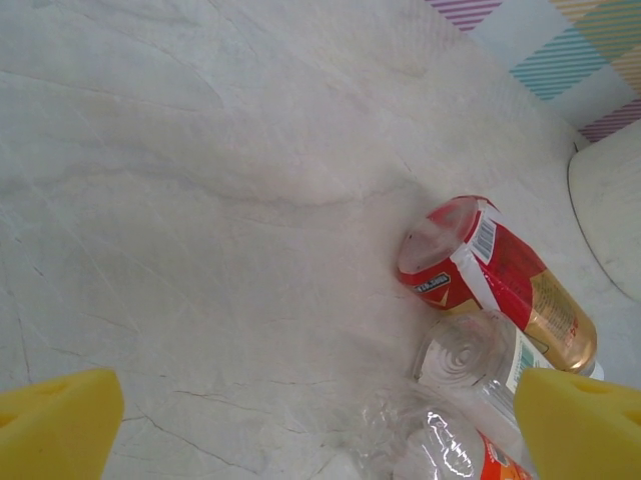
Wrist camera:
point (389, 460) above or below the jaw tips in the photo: Below.
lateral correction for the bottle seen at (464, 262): Right.
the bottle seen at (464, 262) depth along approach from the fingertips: 5.2 in.
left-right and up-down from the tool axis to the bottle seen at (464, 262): Right: 3.4 in, then down: 1.6 in.
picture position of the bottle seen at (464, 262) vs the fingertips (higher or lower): Higher.
